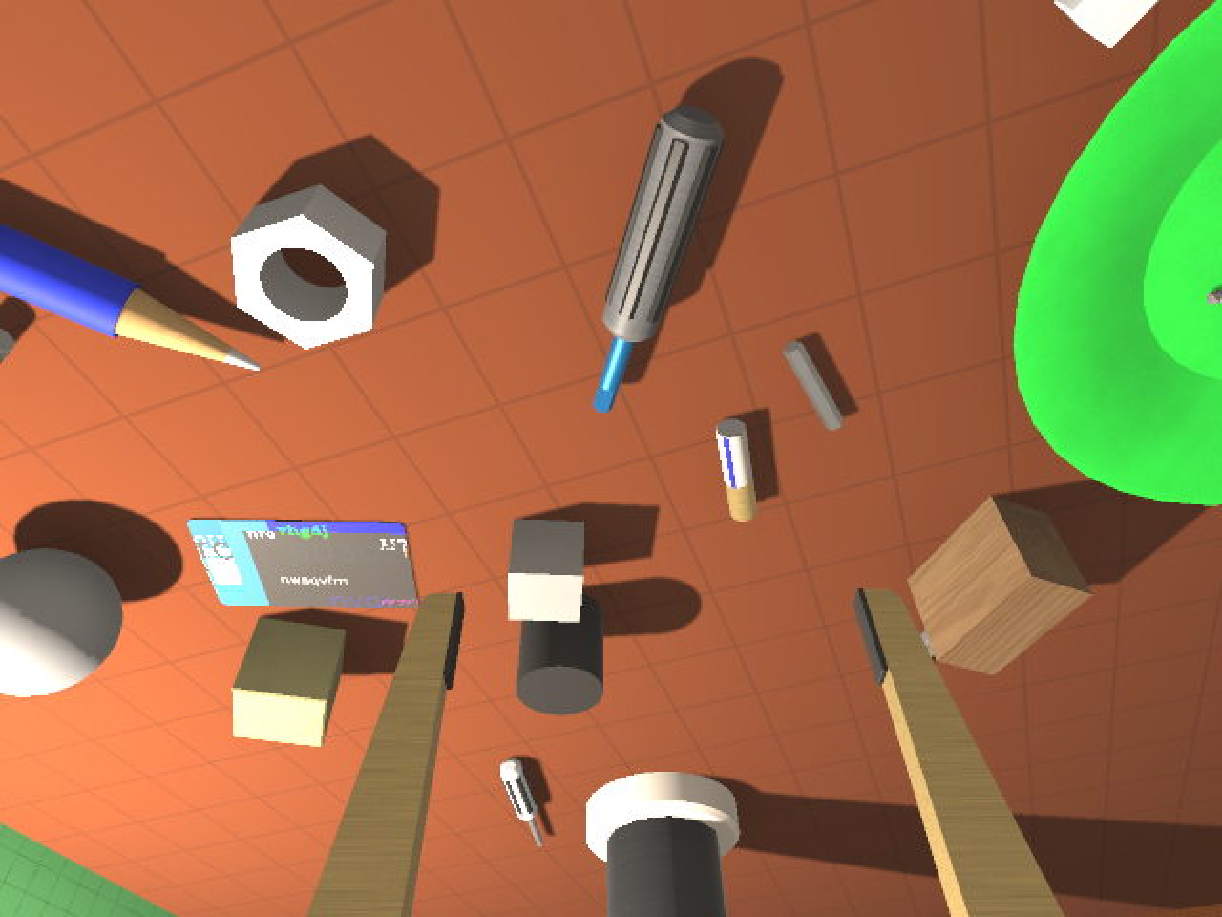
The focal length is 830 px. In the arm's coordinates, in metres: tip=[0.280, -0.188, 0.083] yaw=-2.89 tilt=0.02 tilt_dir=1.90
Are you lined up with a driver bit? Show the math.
Driver bit: at (814, 384)
Going straight down, the gripper lands at: (636, 277)
Offset right in the image ≈ 0.062 m
Offset up in the image ≈ -0.049 m
Image right, in the arm's axes = (cos(yaw), sin(yaw)) = (cos(-2.89), sin(-2.89)) = (-0.969, -0.249)
Image up, in the arm's axes = (-sin(yaw), cos(yaw)) = (0.249, -0.969)
Move = offset right × image right + offset up × image up = 0.062 × (-0.969, -0.249) + (-0.049) × (0.249, -0.969) = (-0.072, 0.032) m
Goal = tip + move = (0.280, -0.188) + (-0.072, 0.032) = (0.208, -0.156) m
Distance to move = √((-0.072)² + 0.032²) = 0.079 m
Lined up (within 0.02 m)? 0.079 ≥ 0.02, so no
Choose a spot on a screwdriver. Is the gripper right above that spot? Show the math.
Screwdriver: at (657, 234)
Going straight down, the gripper lands at: (636, 277)
Offset right in the image ≈ 0.006 m
Offset up in the image ≈ 0.014 m
Image right, in the arm's axes = (cos(yaw), sin(yaw)) = (cos(-2.89), sin(-2.89)) = (-0.969, -0.249)
Image up, in the arm's axes = (-sin(yaw), cos(yaw)) = (0.249, -0.969)
Move = offset right × image right + offset up × image up = 0.006 × (-0.969, -0.249) + 0.014 × (0.249, -0.969) = (-0.002, -0.015) m
Goal = tip + move = (0.280, -0.188) + (-0.002, -0.015) = (0.278, -0.203) m
Distance to move = √((-0.002)² + (-0.015)²) = 0.015 m
Lined up (within 0.02 m)? 0.015 < 0.02, so yes
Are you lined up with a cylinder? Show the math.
Cylinder: at (562, 661)
Going straight down, the gripper lands at: (636, 277)
Offset right in the image ≈ -0.028 m
Offset up in the image ≈ -0.162 m
Image right, in the arm's axes = (cos(yaw), sin(yaw)) = (cos(-2.89), sin(-2.89)) = (-0.969, -0.249)
Image up, in the arm's axes = (-sin(yaw), cos(yaw)) = (0.249, -0.969)
Move = offset right × image right + offset up × image up = -0.028 × (-0.969, -0.249) + (-0.162) × (0.249, -0.969) = (-0.013, 0.164) m
Goal = tip + move = (0.280, -0.188) + (-0.013, 0.164) = (0.267, -0.024) m
Distance to move = √((-0.013)² + 0.164²) = 0.165 m
Lined up (within 0.02 m)? 0.165 ≥ 0.02, so no
